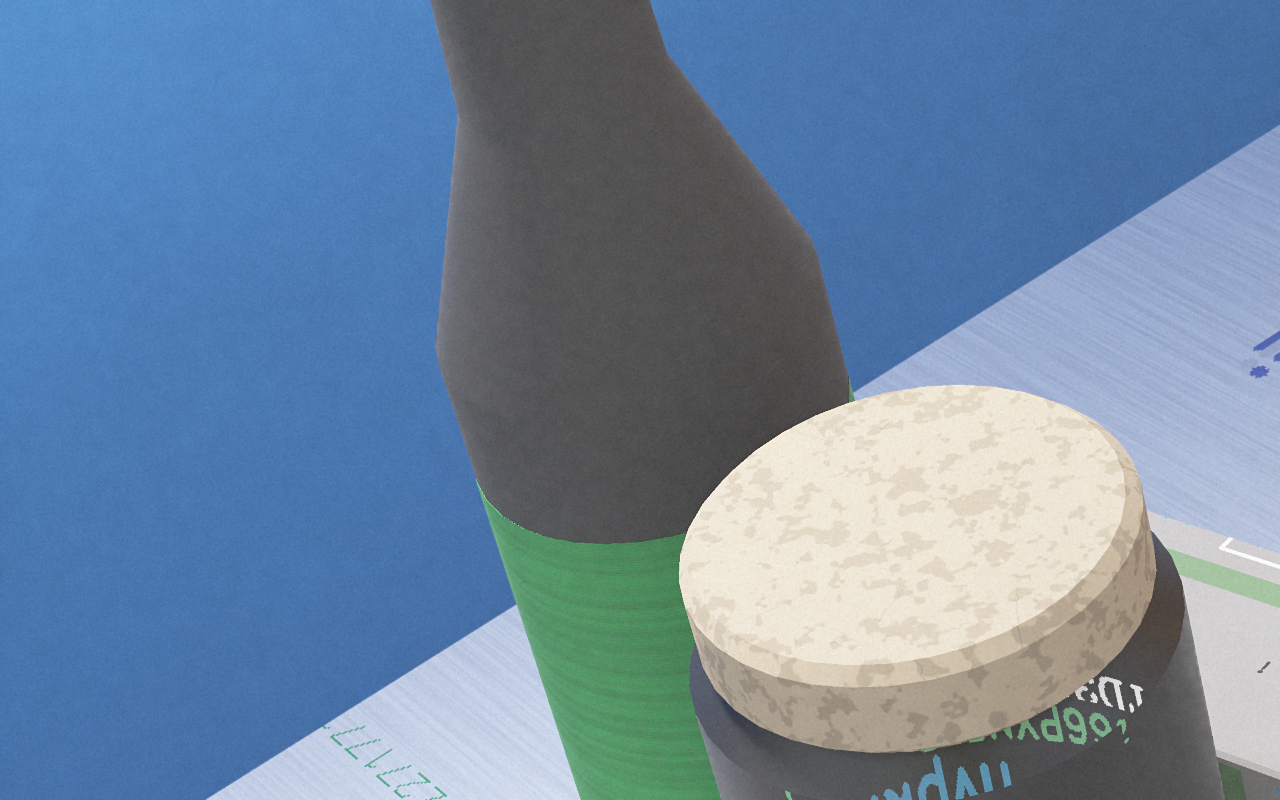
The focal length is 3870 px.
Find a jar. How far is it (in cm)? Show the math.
Position in the image: (942, 612)
Endpoints: (682, 592), (1183, 592)
Size in pixels = 1183 − 682 = 501 px
Physical size ≈ 6.7 cm
Depth = focal length × physical size ÷ size in pixels = 3870 × 6.7 ÷ 501 = 51.8 cm
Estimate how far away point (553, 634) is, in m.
0.601
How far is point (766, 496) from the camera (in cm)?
52.3
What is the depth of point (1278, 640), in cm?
64.9
